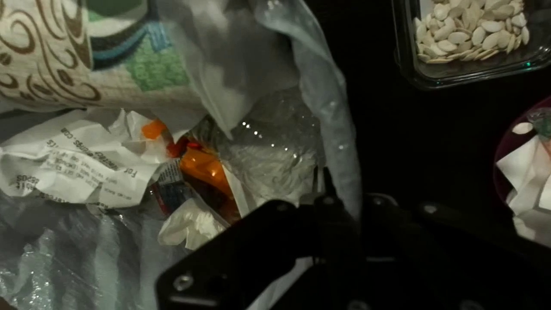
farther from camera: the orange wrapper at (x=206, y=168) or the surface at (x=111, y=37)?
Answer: orange wrapper at (x=206, y=168)
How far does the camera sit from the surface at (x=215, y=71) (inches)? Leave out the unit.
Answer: 4.7
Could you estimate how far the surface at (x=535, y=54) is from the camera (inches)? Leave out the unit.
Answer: 11.6
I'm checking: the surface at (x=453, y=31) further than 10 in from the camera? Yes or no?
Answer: yes
